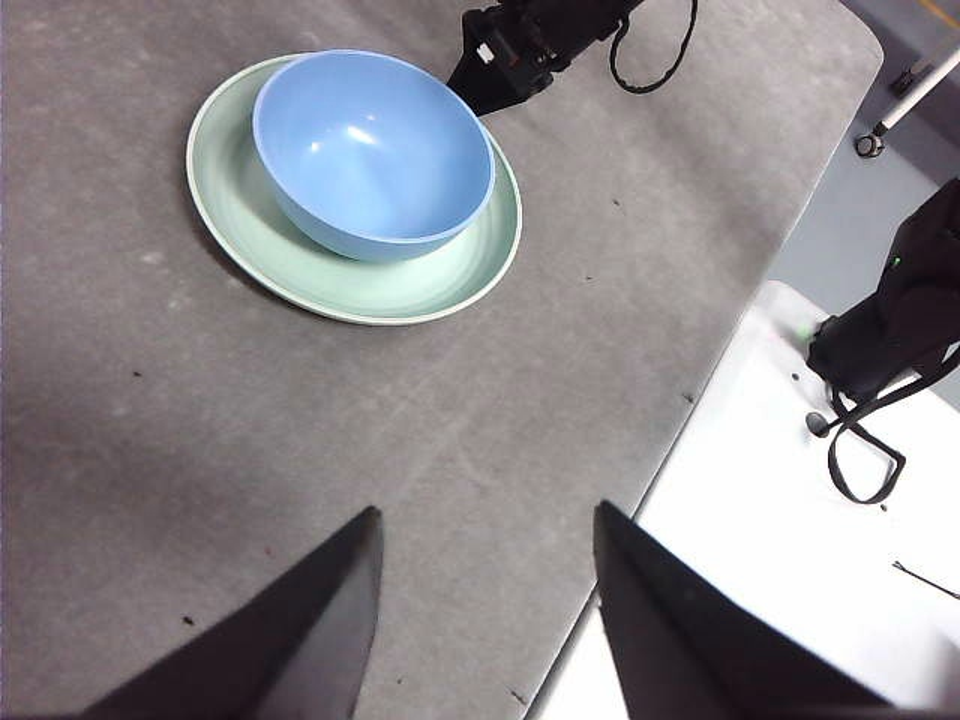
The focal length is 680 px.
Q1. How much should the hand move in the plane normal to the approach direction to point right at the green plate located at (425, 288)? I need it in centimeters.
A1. Move the gripper 4.1 centimeters to the left and 3.3 centimeters down.

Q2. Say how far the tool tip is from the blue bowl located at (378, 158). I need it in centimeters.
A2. roughly 36.5 centimeters

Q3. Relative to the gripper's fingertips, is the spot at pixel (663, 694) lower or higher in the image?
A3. In the image, the spot at pixel (663, 694) appears lower than the gripper's fingertips.

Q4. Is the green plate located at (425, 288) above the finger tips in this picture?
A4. Yes.

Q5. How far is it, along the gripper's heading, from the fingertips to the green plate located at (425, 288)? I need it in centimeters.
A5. Roughly 29.8 centimeters.

